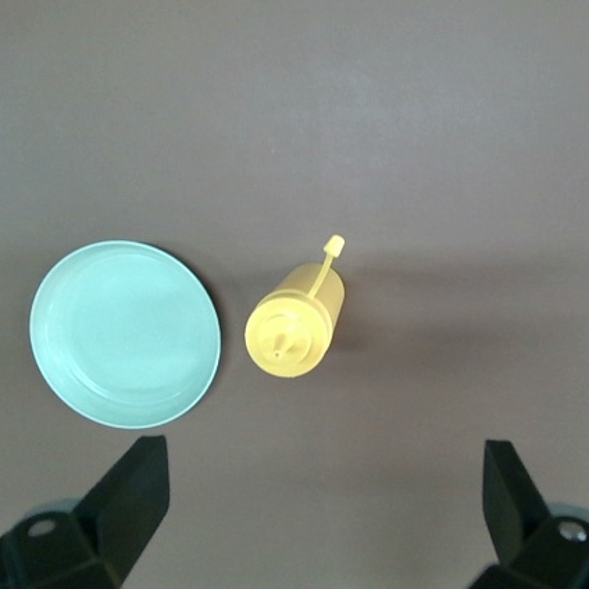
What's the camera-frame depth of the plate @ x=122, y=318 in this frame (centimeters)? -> 56.1
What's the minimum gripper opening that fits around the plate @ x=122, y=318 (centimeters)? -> 19.8
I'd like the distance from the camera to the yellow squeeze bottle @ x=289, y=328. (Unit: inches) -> 15.2
